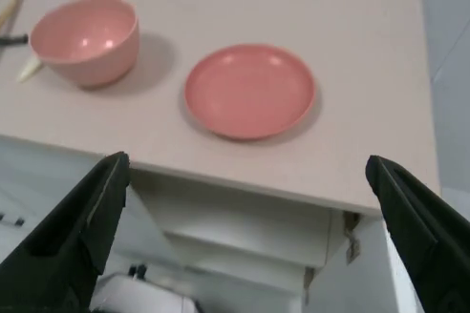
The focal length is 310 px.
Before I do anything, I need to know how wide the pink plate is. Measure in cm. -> 17.6
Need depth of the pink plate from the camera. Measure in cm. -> 45.9
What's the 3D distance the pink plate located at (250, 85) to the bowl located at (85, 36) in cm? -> 26.8
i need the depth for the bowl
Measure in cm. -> 48.1
